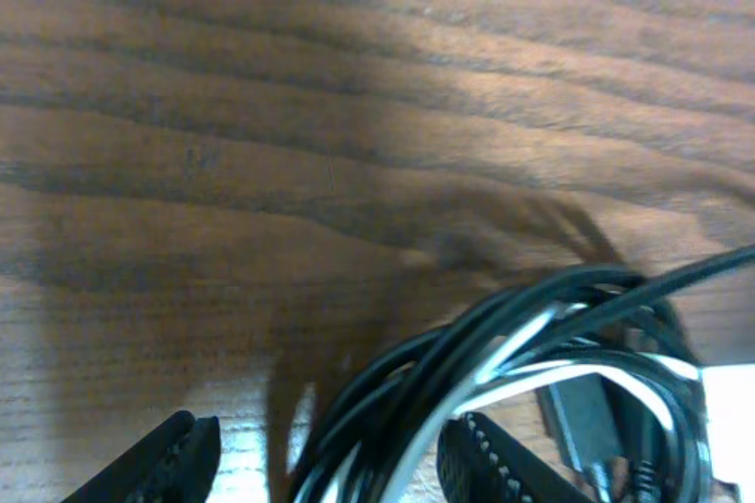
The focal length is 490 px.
Operator: How much more must the gripper move forward for its fingers to be level with the white plug at (749, 427)? Tell me briefly.
Robot: Estimated 0.2 inches.
Operator: Tell the distance of the fingers tips to the black plug at (576, 411). Tell me briefly.
Robot: About 2.6 inches from the black plug at (576, 411).
Operator: What direction, left or right, puts the gripper in line with the white plug at (749, 427)? Tell me briefly.
Robot: Right, as far as I can tell.
